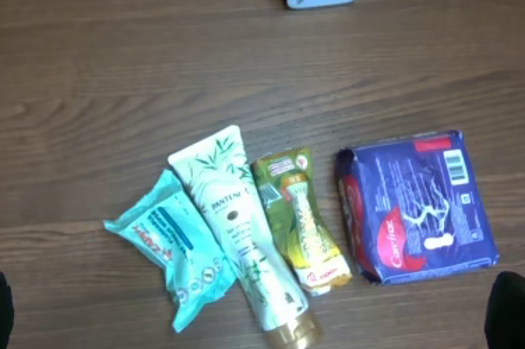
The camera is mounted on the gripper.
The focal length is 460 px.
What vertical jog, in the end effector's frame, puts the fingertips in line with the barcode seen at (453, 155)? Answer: Move the gripper 13.4 cm down.
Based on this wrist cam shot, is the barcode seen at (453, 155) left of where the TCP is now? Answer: No
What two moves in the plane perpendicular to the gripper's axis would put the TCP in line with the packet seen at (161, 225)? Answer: It's 7.4 cm left and 18.5 cm down in the gripper's frame.
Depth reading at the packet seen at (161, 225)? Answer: Its depth is about 41.8 cm.
